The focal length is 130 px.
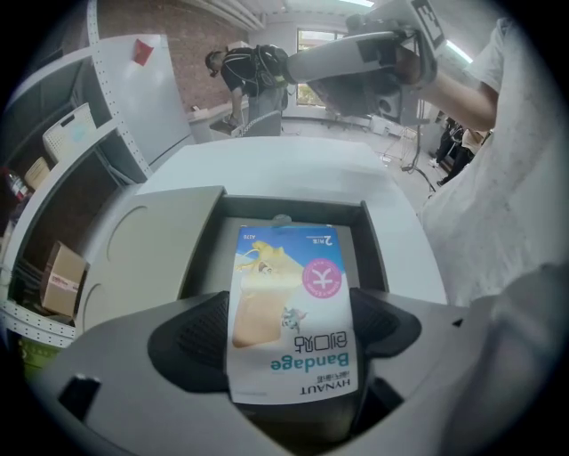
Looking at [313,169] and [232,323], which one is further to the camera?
[313,169]

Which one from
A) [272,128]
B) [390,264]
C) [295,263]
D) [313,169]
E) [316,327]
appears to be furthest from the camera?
[272,128]

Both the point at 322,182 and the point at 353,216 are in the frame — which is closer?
the point at 353,216

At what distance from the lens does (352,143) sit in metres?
0.319

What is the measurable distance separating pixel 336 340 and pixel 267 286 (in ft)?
0.183

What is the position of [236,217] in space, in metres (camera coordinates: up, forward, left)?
(0.012, 0.159, 0.061)

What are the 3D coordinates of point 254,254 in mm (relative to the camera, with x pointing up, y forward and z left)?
(-19, 95, 23)

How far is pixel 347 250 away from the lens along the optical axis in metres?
0.137

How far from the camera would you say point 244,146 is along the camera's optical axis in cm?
30.1

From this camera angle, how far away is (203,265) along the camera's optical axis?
0.353ft

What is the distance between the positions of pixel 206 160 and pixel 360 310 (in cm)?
37.0

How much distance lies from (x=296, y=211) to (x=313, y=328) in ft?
0.356

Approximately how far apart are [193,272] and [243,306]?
0.050 metres

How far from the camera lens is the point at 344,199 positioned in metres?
0.185

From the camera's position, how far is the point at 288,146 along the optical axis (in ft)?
0.956

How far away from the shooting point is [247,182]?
8.30 inches

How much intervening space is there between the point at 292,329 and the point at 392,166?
2.457 m

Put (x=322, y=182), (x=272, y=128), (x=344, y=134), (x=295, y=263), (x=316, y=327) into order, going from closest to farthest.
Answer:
(x=316, y=327)
(x=295, y=263)
(x=322, y=182)
(x=272, y=128)
(x=344, y=134)

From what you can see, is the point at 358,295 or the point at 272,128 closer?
the point at 358,295

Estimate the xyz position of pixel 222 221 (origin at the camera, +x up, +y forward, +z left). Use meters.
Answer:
(0.008, 0.155, 0.078)

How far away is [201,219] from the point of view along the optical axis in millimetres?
106

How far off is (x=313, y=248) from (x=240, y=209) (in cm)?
9.6

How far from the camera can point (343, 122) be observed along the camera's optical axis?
2.593 m
